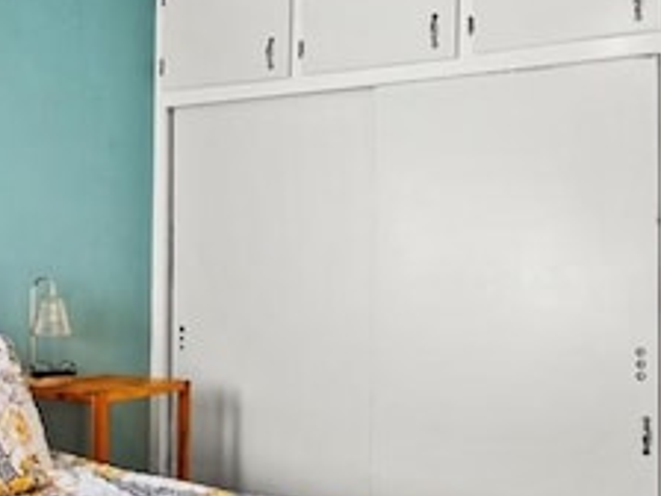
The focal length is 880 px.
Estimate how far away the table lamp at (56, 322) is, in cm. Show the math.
Edge pixels: (49, 280), (57, 375)
Actual size ≈ 32.4 cm
Apparent size = √((57 − 49)² + (375 − 280)²) = 95 px
Depth = focal length × actual size ÷ apparent size = 880 × 32.4 ÷ 95 = 300.1 cm
